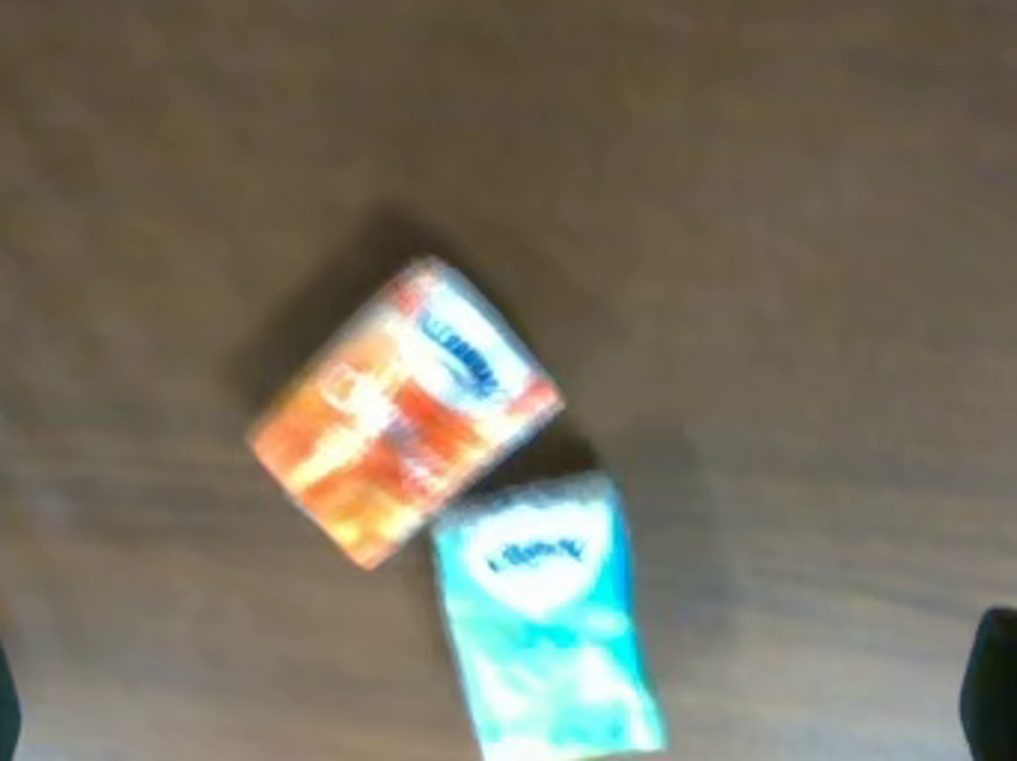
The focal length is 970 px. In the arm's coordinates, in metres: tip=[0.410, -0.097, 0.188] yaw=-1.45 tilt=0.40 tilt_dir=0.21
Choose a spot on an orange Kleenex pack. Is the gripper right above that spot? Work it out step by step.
Orange Kleenex pack: pixel (423, 390)
Going straight down, the gripper lands at: (518, 416)
Offset right in the image ≈ -0.026 m
Offset up in the image ≈ 0.007 m
Image right, in the arm's axes = (cos(yaw), sin(yaw)) = (cos(-1.45), sin(-1.45)) = (0.121, -0.993)
Image up, in the arm's axes = (-sin(yaw), cos(yaw)) = (0.993, 0.121)
Move = offset right * image right + offset up * image up = -0.026 * (0.121, -0.993) + 0.007 * (0.993, 0.121) = (0.004, 0.027) m
Goal = tip + move = (0.410, -0.097) + (0.004, 0.027) = (0.414, -0.070) m
Length of the move = sqrt(0.004^2 + 0.027^2) = 0.027 m
Lined up (within 0.02 m)? 0.027 >= 0.02, so no
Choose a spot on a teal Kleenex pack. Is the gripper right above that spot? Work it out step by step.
Teal Kleenex pack: pixel (530, 545)
Going straight down, the gripper lands at: (518, 416)
Offset right in the image ≈ 0.004 m
Offset up in the image ≈ -0.035 m
Image right, in the arm's axes = (cos(yaw), sin(yaw)) = (cos(-1.45), sin(-1.45)) = (0.121, -0.993)
Image up, in the arm's axes = (-sin(yaw), cos(yaw)) = (0.993, 0.121)
Move = offset right * image right + offset up * image up = 0.004 * (0.121, -0.993) + (-0.035) * (0.993, 0.121) = (-0.034, -0.008) m
Goal = tip + move = (0.410, -0.097) + (-0.034, -0.008) = (0.376, -0.105) m
Length of the move = sqrt((-0.034)^2 + (-0.008)^2) = 0.035 m
Lined up (within 0.02 m)? 0.035 >= 0.02, so no
